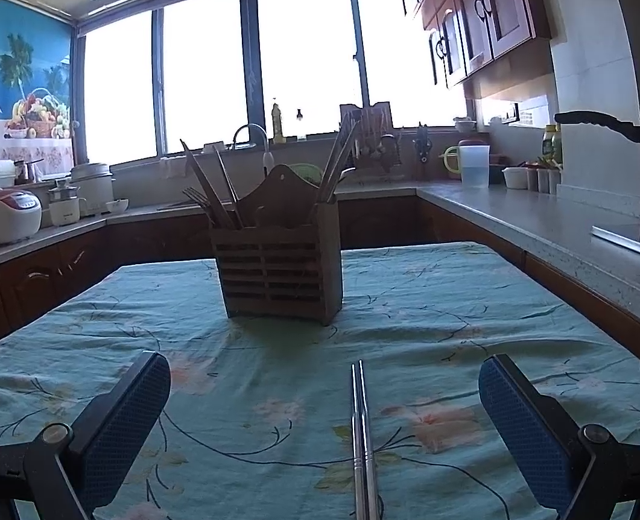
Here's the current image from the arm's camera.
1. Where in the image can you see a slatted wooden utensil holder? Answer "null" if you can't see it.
(278, 271)
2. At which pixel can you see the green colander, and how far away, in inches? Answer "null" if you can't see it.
null
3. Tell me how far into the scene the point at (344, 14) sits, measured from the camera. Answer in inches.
84.1 inches
